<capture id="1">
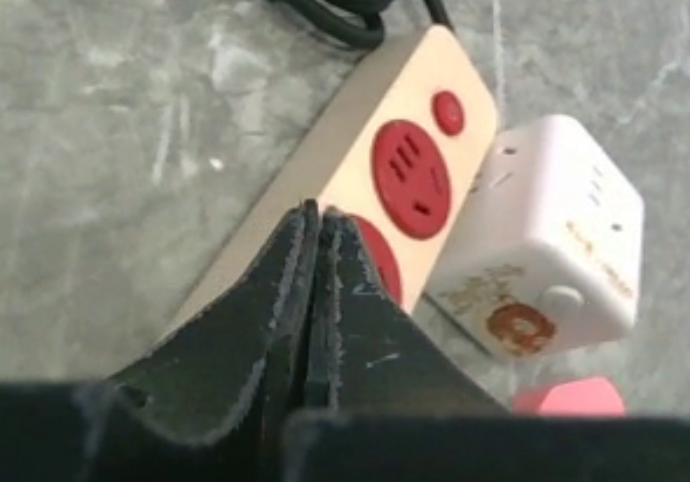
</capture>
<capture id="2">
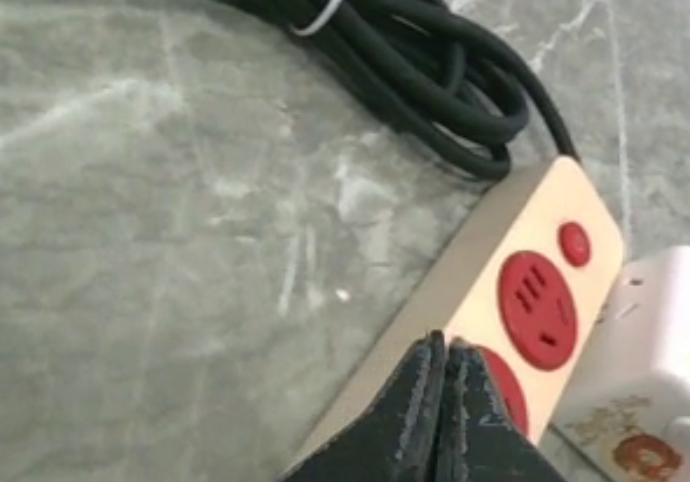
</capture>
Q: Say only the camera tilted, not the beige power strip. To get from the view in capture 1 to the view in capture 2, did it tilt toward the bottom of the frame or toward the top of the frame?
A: toward the top of the frame
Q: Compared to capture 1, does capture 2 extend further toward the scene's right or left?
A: left
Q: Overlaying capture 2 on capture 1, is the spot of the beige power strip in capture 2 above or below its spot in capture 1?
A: below
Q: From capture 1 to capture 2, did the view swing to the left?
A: yes
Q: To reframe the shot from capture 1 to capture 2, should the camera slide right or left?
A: left
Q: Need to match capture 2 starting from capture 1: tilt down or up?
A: up
